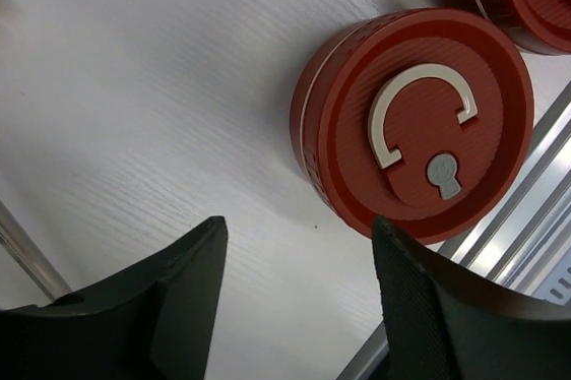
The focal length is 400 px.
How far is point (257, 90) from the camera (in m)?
0.224
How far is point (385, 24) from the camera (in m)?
0.167
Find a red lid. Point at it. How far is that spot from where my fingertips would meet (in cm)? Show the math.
Where the fingertips would meet: at (296, 226), depth ~ 14.9 cm
Red lid: at (414, 106), depth ~ 18.3 cm
Forward = object depth - fingertip depth = 18.3 - 14.9 = 3.4 cm
Right of the fingertips ~ 5.4 cm
Down from the fingertips ~ -5.1 cm
Distance = sqrt(forward**2 + right**2 + down**2) = sqrt(3.4**2 + 5.4**2 + (-5.1)**2) = 8.2 cm
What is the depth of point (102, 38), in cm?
19.8
